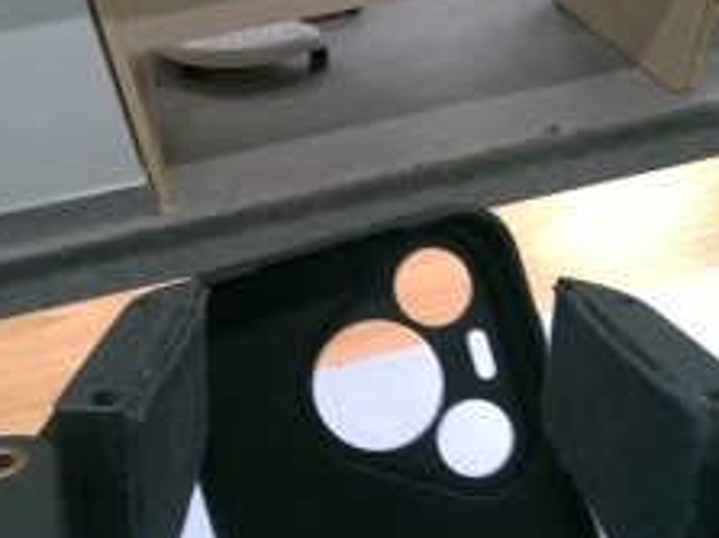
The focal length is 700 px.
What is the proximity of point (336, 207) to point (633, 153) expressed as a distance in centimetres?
62.6

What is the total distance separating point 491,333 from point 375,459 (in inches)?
1.49

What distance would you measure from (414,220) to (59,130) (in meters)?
1.26

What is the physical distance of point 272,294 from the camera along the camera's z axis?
149mm

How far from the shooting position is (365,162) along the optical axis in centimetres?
151.1

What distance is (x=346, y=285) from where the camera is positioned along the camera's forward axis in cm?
15.3

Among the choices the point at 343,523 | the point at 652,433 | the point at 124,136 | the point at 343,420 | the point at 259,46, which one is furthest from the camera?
the point at 259,46

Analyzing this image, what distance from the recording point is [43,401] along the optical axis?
30.2 cm

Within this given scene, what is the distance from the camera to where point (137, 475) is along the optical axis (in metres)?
0.07

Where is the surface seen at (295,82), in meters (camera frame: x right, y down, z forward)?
(-0.167, -0.472, 1.780)

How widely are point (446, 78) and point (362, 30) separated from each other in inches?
14.19

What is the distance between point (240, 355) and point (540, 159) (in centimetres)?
142.1

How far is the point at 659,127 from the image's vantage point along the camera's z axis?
5.075 ft

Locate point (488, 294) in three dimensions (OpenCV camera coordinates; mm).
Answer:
(28, 6, 156)

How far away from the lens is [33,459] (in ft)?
0.21

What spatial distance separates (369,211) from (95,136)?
54.2 cm

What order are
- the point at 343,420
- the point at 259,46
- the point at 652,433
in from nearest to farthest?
the point at 652,433 < the point at 343,420 < the point at 259,46

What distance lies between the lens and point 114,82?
123.5 centimetres

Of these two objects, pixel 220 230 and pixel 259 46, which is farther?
pixel 259 46

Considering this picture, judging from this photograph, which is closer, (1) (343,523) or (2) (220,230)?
(1) (343,523)

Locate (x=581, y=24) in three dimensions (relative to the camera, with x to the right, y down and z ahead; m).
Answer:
(0.581, -0.643, 1.905)

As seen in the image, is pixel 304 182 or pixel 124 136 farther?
pixel 304 182

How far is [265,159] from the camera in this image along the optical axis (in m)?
1.54
